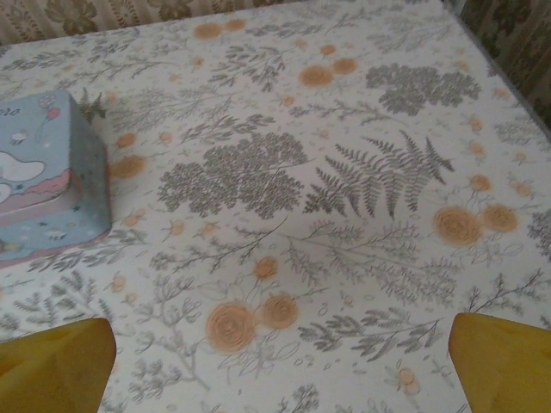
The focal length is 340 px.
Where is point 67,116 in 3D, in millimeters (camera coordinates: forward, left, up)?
(292, 184, 79)

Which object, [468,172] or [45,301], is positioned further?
[468,172]

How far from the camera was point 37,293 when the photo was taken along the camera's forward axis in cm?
29.0

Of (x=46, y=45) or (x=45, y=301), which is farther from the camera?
(x=46, y=45)

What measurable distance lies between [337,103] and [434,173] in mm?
135

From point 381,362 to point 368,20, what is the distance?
44.1 centimetres

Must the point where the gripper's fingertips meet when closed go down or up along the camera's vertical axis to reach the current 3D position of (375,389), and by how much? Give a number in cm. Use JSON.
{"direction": "down", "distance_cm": 9.7}

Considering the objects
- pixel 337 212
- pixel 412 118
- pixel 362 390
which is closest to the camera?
pixel 362 390

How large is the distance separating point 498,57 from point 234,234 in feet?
1.492

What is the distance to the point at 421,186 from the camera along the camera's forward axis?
0.325m

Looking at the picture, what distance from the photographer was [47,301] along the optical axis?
286 millimetres

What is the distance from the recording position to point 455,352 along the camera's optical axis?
0.092 m

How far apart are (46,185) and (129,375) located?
0.159 metres

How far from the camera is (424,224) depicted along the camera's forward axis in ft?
1.002

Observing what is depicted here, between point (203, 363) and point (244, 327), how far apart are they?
0.040 m

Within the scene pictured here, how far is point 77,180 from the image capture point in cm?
27.3

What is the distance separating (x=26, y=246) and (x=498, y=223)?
418 millimetres

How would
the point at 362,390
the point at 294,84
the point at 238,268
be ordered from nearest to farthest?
the point at 362,390 < the point at 238,268 < the point at 294,84

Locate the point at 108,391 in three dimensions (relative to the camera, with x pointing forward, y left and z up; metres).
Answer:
(0.249, 0.127, -0.138)

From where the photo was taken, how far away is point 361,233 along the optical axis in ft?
0.996

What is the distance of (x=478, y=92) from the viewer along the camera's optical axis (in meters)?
0.386

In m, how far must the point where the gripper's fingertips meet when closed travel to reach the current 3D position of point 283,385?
0.180

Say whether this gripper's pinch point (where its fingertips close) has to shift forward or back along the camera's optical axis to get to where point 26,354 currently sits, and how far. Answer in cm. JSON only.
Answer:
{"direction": "back", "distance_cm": 2.1}

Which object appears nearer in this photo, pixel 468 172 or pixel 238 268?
pixel 238 268

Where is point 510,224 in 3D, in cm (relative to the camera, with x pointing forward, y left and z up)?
(30.0, -21.0, -1.6)

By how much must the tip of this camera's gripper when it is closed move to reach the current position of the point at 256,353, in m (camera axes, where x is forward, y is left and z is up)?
(0.164, 0.018, -0.077)

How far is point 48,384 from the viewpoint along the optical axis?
0.226 ft
